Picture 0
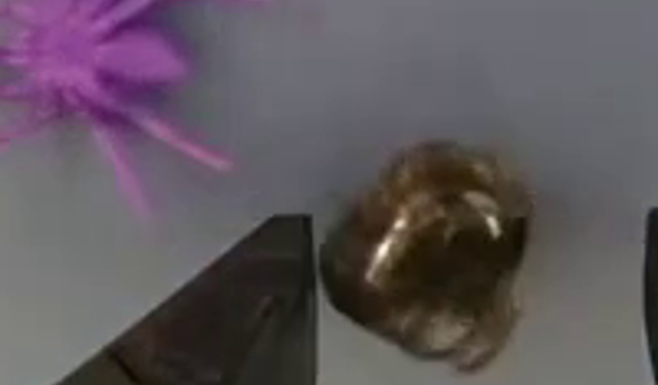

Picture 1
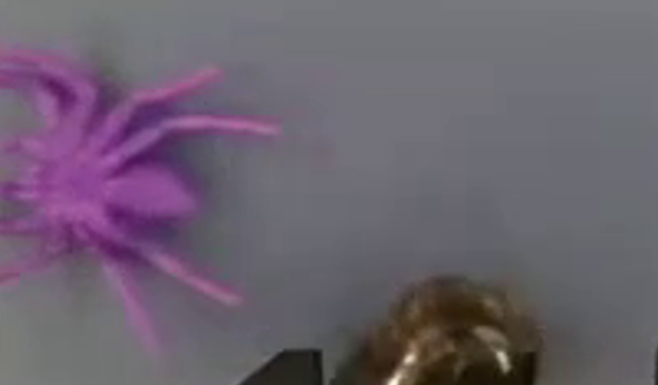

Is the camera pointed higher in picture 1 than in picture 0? Yes.
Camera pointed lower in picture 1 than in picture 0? No.
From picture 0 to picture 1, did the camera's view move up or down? Up.
